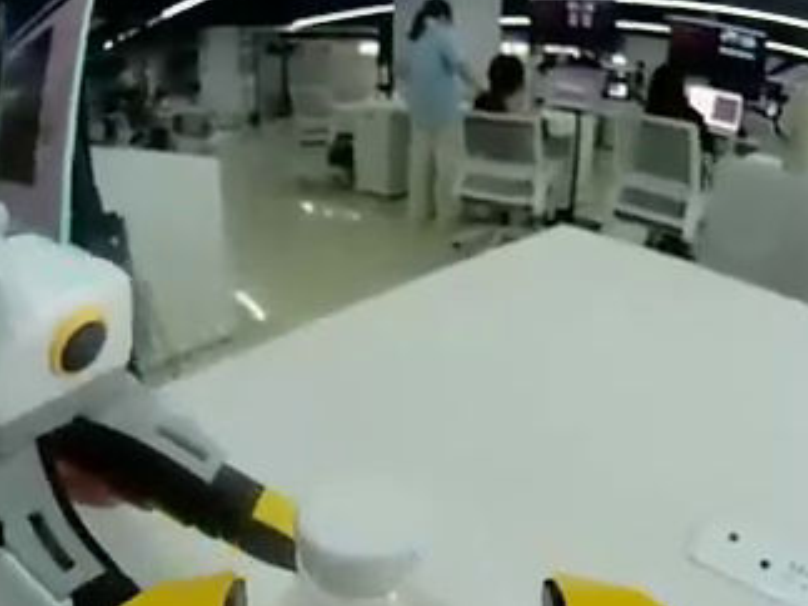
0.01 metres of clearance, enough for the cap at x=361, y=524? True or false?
false

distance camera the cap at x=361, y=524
about 0.120 metres

